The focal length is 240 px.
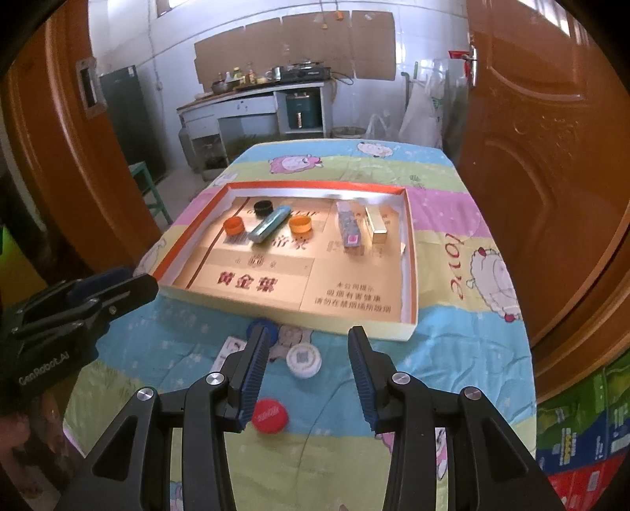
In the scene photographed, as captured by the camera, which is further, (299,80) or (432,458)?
(299,80)

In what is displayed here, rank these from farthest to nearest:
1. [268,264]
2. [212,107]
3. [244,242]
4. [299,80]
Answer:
[212,107], [299,80], [244,242], [268,264]

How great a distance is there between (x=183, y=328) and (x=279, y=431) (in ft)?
0.509

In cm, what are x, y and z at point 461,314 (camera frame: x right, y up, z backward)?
(15.9, -4.8, -21.9)

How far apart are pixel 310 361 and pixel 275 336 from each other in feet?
0.147

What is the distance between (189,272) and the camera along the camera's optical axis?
29.8 cm

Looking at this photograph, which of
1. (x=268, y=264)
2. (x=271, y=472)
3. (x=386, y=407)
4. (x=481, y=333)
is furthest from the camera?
(x=268, y=264)

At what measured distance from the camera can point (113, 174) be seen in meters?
0.248

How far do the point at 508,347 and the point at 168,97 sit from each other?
3.066m

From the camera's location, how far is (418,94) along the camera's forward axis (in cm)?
107.6

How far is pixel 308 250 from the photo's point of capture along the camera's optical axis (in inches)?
11.67

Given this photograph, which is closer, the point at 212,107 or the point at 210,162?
the point at 212,107

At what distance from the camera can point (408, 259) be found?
26.4 cm

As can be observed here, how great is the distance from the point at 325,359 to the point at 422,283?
137 mm

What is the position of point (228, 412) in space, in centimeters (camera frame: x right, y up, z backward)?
(-2.7, -4.6, -6.6)

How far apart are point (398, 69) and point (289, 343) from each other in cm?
214.6

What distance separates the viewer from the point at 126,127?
5.333 ft

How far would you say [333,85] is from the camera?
4.905 feet

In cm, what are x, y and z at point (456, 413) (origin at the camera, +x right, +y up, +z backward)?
(4.9, -4.8, -6.0)

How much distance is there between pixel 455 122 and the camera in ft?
3.709

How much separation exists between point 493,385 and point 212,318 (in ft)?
0.986

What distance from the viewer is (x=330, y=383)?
19.2cm

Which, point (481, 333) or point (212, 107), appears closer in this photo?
point (481, 333)
